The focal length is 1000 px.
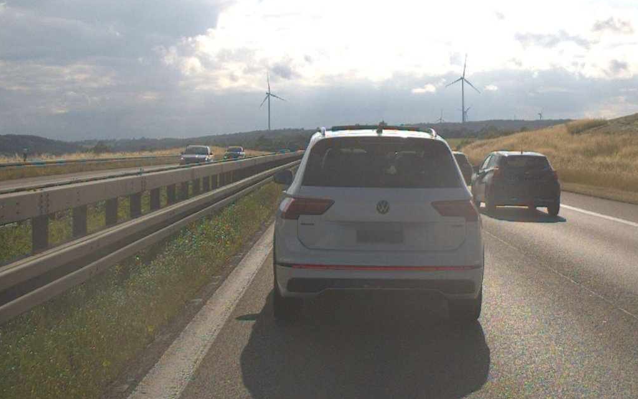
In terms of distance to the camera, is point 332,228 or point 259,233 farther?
point 259,233

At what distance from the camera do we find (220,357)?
24.7 ft

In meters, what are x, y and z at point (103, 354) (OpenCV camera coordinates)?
(-1.43, 0.98, 6.80)

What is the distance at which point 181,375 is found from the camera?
6901 mm

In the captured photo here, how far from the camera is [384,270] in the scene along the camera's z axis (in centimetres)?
785

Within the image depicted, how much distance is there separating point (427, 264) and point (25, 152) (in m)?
47.7

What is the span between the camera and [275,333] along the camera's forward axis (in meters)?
8.27

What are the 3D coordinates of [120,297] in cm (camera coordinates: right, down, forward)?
(-174, 81, 898)

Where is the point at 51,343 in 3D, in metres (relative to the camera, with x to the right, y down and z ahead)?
(-1.63, 0.84, 6.29)

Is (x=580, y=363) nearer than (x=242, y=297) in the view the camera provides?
Yes

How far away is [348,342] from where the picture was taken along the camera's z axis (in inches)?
310

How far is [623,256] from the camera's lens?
14.4 meters

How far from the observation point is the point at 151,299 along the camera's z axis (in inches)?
362

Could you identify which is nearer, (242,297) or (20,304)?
(20,304)

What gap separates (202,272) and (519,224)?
10.4 m

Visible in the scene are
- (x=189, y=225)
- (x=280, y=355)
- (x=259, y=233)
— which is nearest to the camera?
(x=280, y=355)

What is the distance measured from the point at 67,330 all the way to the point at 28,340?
0.64 meters

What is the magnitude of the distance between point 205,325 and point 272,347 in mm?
1091

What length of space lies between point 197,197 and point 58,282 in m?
9.10

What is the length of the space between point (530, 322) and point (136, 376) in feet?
12.0

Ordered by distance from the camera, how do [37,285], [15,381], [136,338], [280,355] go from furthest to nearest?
1. [136,338]
2. [280,355]
3. [37,285]
4. [15,381]

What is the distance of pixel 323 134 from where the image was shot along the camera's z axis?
8.27m

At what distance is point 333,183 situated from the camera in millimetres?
8005
